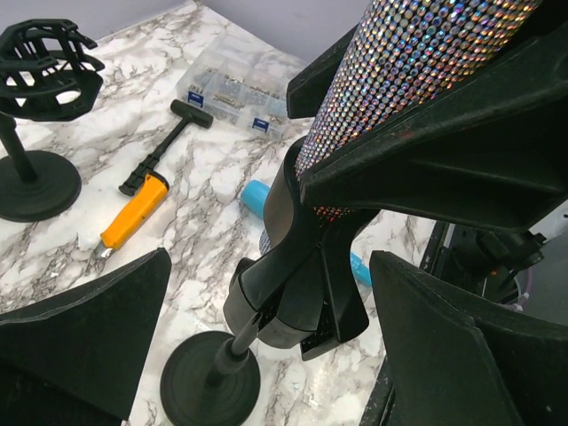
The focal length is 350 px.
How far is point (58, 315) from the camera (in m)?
0.080
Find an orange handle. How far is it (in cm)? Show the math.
Position in the image: (154, 188)
Edges: (107, 248), (163, 176)
Apparent size = √((163 - 107)² + (248 - 176)²) = 91 px
True size ≈ 12.3 cm
Distance from the camera = focal length × true size / apparent size = 350 × 12.3 / 91 = 47.3 cm
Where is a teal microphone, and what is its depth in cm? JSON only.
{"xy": [255, 193], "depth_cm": 50.3}
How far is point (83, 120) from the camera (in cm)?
53.9
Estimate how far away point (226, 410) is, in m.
0.373
